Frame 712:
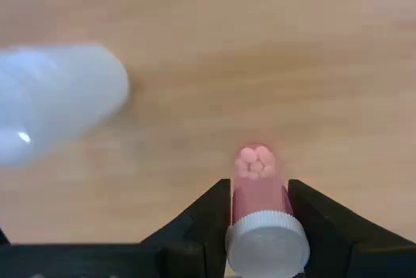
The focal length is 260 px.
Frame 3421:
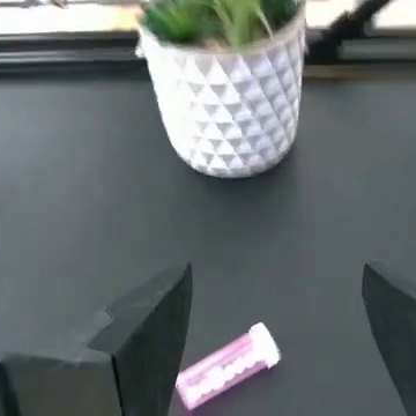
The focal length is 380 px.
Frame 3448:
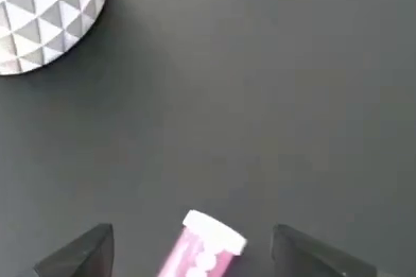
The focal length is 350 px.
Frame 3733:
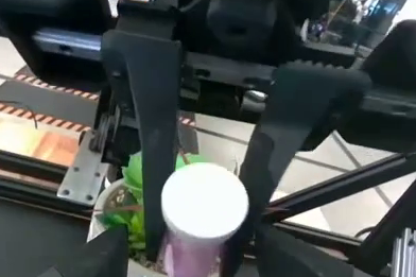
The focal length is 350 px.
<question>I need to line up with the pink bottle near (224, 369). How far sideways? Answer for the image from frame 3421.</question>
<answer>left: 23 mm</answer>
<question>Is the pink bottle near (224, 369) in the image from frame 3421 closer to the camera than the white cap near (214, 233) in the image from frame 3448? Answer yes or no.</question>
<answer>no</answer>
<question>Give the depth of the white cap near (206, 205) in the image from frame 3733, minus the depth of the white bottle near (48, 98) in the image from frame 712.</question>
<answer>24 mm</answer>
